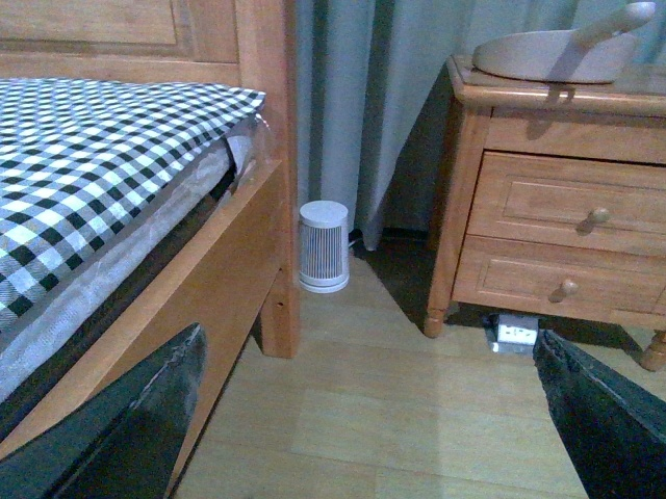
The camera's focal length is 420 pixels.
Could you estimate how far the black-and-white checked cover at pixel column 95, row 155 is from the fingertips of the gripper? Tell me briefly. Approximately 27.1 cm.
